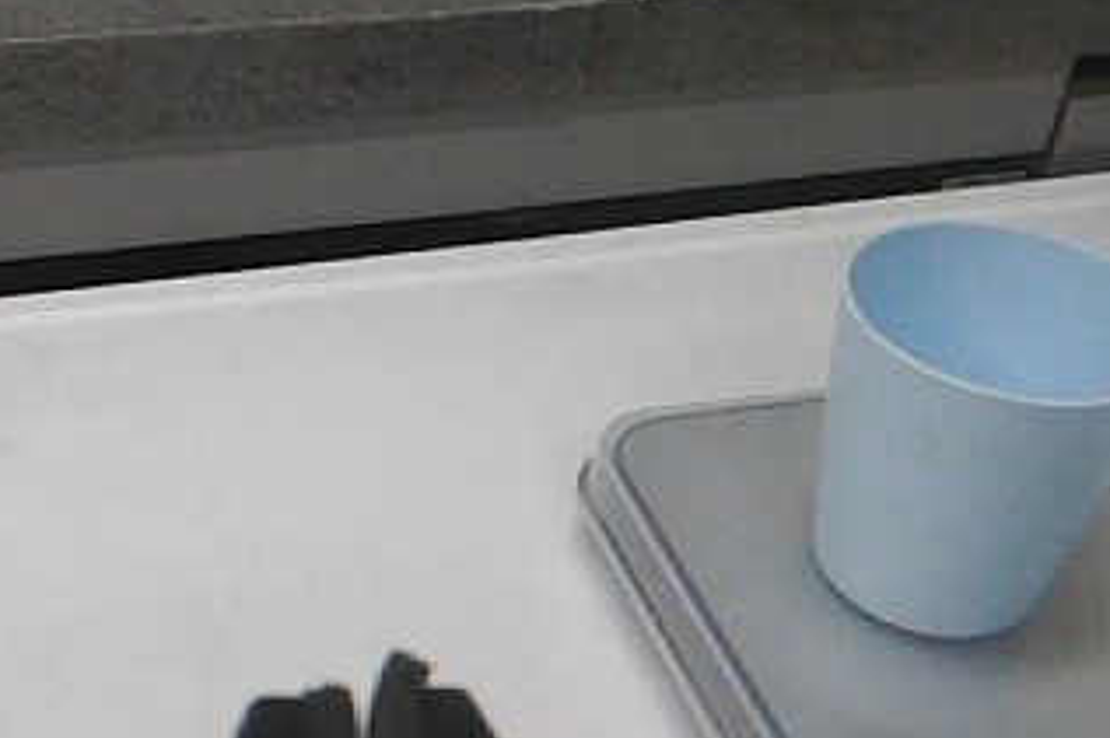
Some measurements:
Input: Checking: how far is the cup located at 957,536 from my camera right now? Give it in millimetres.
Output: 396 millimetres.
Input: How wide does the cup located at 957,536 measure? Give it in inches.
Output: 2.6 inches.
